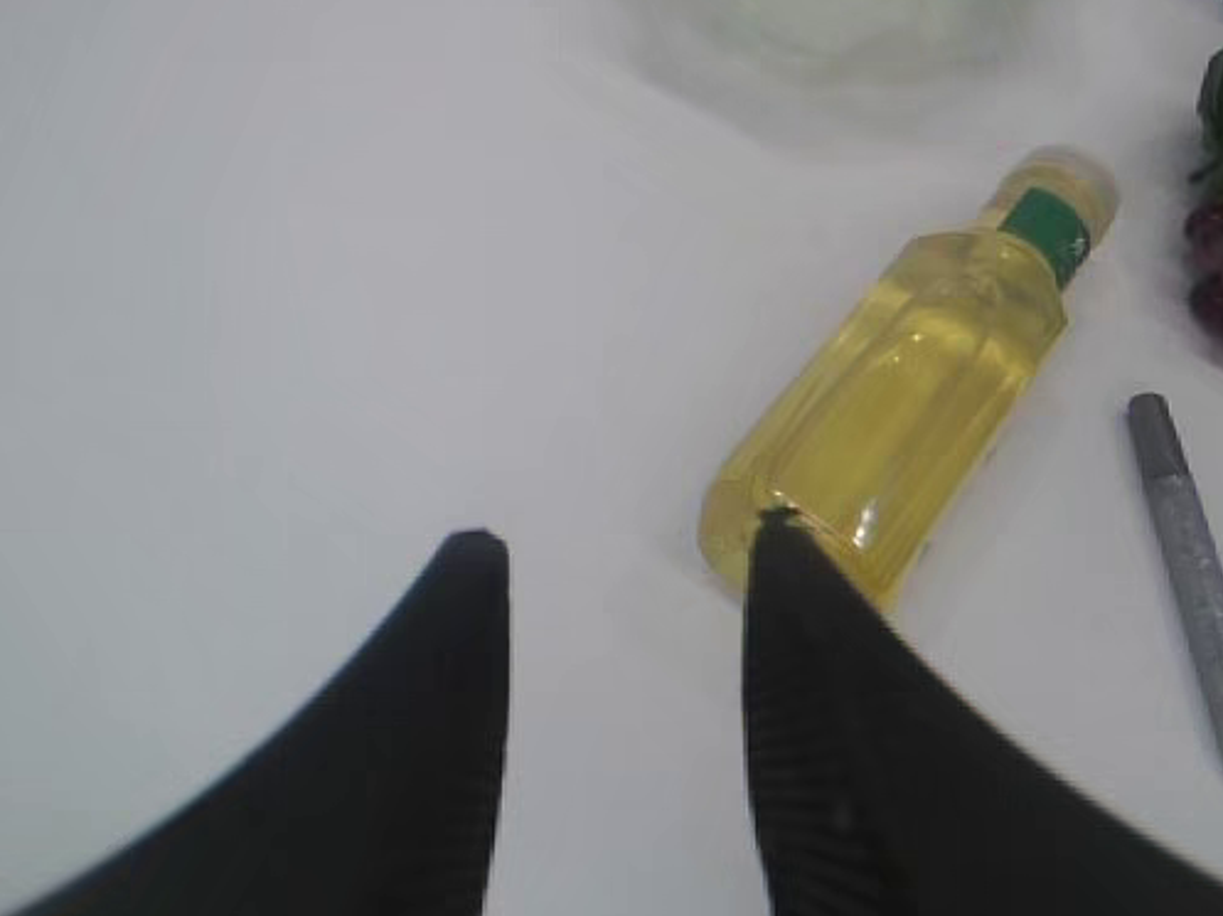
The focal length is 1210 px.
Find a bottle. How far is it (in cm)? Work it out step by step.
Location: (874, 437)
Edges: (840, 329), (997, 427)
Size in the image = √((997 − 840)² + (427 − 329)²) = 185 px
True size ≈ 5.5 cm
Distance from the camera = focal length × true size / size in the image = 1210 × 5.5 / 185 = 36.0 cm
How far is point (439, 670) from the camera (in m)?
0.089
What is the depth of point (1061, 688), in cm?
36.4
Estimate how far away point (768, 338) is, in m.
0.444
